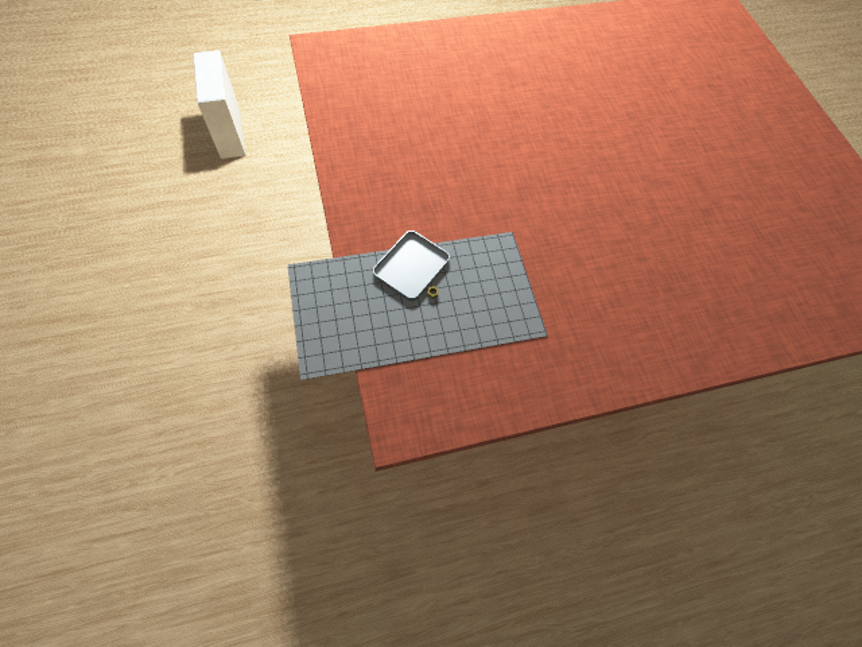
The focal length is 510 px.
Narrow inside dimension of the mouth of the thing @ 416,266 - 3.8 inches
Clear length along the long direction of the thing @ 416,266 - 4.8 inches
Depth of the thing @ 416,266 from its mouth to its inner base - 0.4 inches
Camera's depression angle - 64°
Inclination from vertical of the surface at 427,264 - 90°
